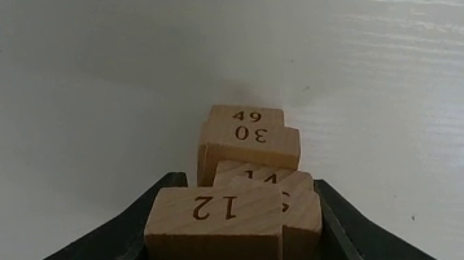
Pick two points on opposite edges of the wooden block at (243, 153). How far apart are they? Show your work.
Actual span ≈ 2.5 cm
Opposite edges: (202, 153), (300, 153)
Apparent span = 300 − 202 = 98 px
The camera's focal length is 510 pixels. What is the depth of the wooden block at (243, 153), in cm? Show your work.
Depth = focal length × actual span ÷ apparent span = 510 × 2.5 ÷ 98 = 13.0 cm
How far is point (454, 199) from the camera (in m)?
0.189
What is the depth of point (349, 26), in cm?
16.1
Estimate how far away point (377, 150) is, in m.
0.181
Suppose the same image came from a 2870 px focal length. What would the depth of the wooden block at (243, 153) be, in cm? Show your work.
Depth = focal length × actual span ÷ apparent span = 2870 × 2.5 ÷ 98 = 73.2 cm
